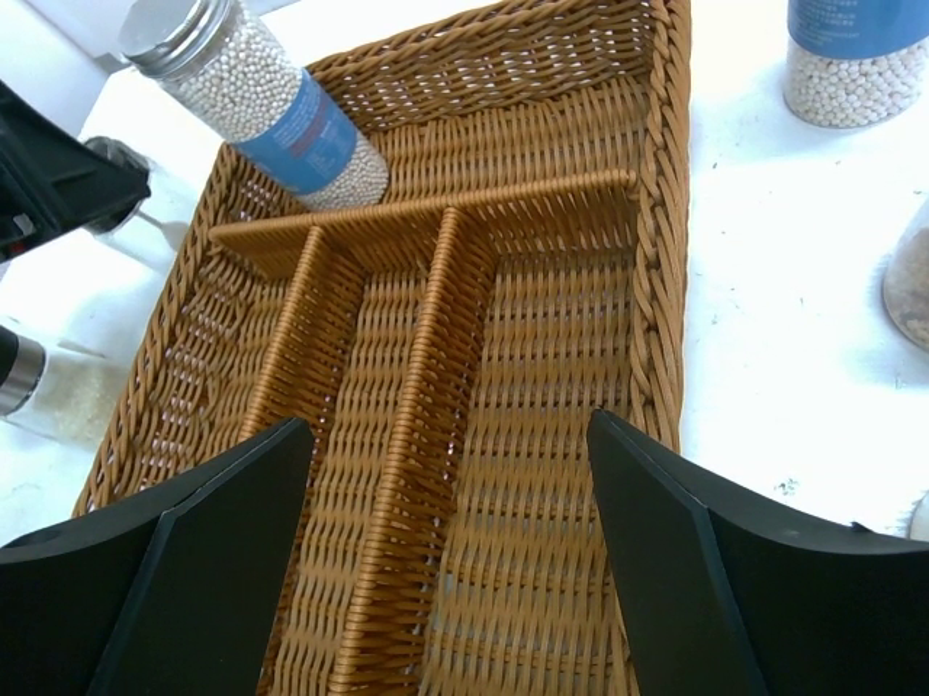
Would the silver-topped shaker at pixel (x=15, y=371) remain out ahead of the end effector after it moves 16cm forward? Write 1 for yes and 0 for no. 0
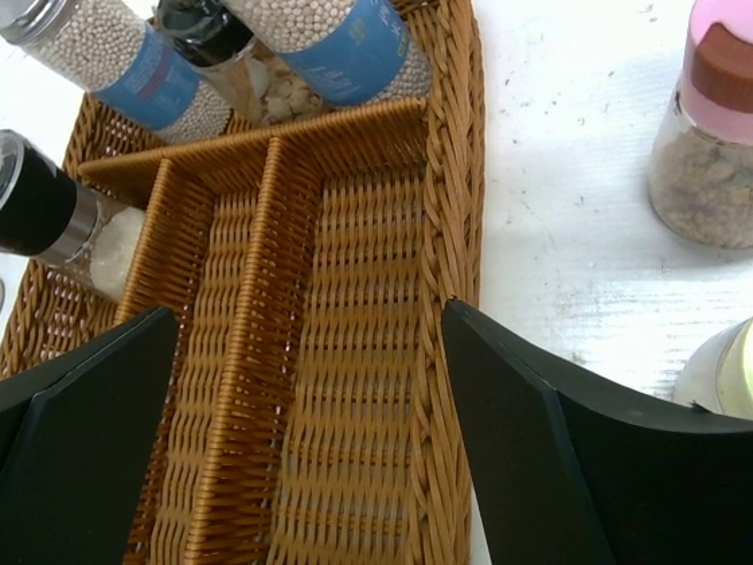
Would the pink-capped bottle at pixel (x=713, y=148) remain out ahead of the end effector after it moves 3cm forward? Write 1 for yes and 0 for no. 1
